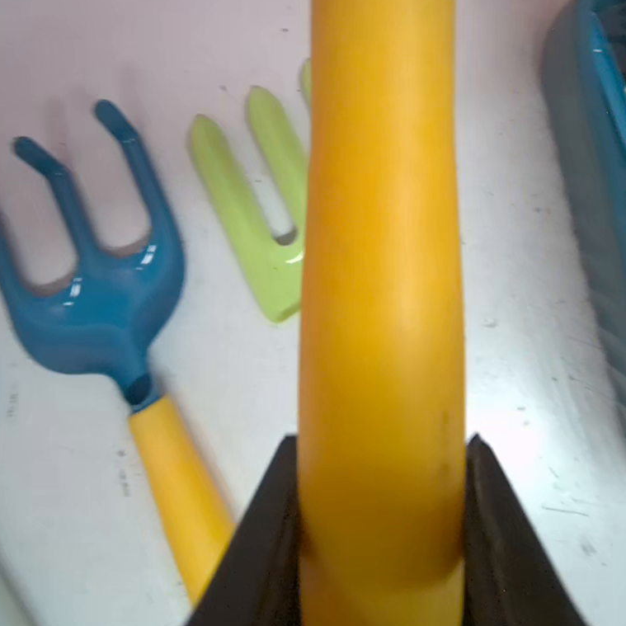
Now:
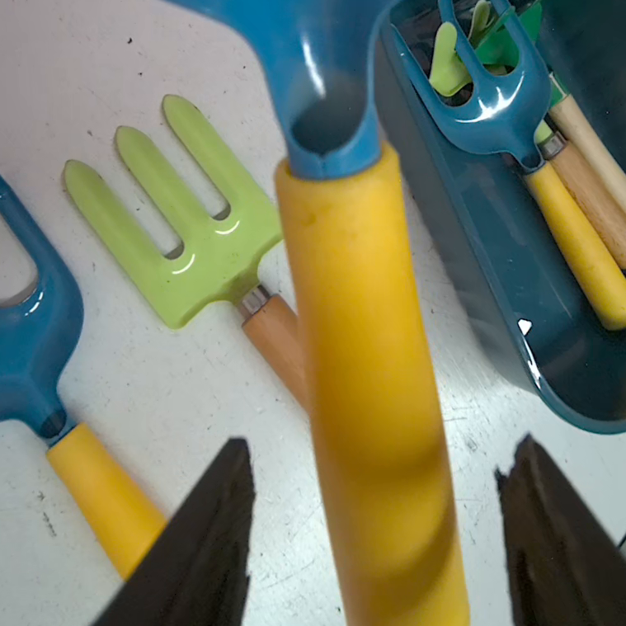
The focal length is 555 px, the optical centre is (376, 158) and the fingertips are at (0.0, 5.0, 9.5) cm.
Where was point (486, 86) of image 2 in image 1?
out of view
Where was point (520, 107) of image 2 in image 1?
out of view
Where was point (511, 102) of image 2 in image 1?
out of view
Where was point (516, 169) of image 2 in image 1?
out of view
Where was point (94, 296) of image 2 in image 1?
[199, 263]
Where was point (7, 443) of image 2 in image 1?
[97, 394]
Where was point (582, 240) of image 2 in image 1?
out of view
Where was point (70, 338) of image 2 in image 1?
[169, 302]
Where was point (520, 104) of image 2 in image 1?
out of view
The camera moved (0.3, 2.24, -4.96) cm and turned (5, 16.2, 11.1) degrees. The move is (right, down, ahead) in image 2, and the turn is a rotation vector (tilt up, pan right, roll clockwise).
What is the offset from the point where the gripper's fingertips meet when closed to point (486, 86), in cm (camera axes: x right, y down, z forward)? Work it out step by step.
Match in image 1: out of view, so can't triangulate
Depth ≈ 31.1 cm
Right of the camera ≈ 6.1 cm
Down from the camera ≈ -3.8 cm
From the fingertips = (right, down, depth) - fingertips = (6.1, -3.8, 31.1) - (0.0, 5.0, 9.5) = (6.1, -8.8, 21.6) cm
Between the fingers? no
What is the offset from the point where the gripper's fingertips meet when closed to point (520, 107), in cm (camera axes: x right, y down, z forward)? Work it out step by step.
Match in image 1: out of view, so can't triangulate
Depth ≈ 31.4 cm
Right of the camera ≈ 8.1 cm
Down from the camera ≈ -2.7 cm
From the fingertips = (right, down, depth) - fingertips = (8.1, -2.7, 31.4) - (0.0, 5.0, 9.5) = (8.1, -7.7, 21.9) cm
Between the fingers? no
